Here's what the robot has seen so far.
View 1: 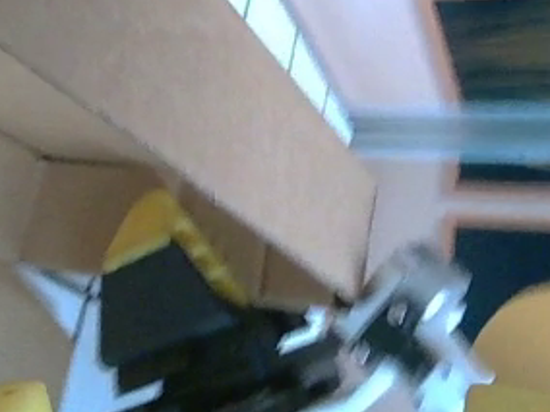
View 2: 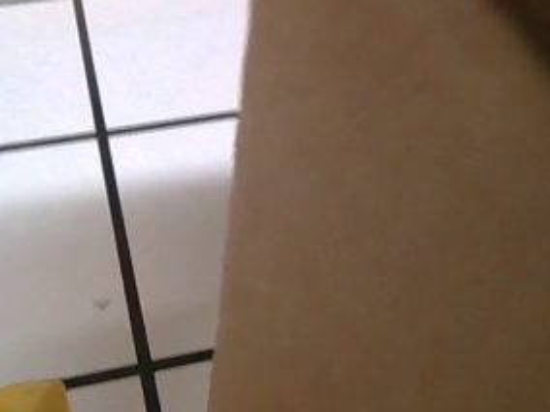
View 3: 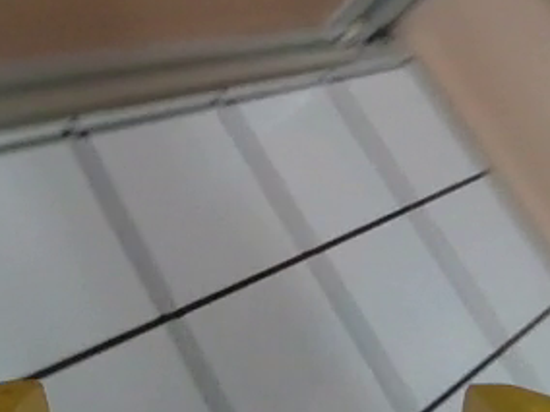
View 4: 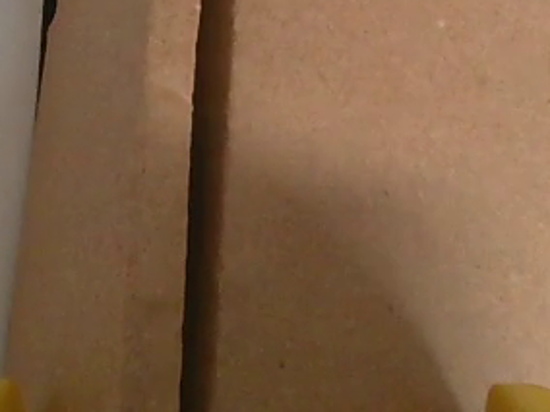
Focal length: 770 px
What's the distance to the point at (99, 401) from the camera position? approximately 8.2 cm
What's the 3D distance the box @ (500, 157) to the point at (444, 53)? approximately 1.8 cm
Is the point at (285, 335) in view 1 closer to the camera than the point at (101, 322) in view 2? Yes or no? no
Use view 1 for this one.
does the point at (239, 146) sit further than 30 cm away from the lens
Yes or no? no
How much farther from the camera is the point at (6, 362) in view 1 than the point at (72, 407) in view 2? 14.9 cm
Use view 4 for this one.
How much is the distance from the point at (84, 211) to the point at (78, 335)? approximately 1.6 cm
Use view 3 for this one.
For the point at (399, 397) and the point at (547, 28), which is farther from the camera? the point at (547, 28)
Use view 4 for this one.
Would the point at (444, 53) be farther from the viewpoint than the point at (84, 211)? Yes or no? yes
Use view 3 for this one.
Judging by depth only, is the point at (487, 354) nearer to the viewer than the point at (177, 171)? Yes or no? no
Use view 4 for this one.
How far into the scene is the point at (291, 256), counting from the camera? approximately 9.5 cm
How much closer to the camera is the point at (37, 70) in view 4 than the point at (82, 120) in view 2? 15.2 cm
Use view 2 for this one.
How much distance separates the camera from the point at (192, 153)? approximately 27.3 cm
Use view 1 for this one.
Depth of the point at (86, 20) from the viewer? approximately 14.1 cm
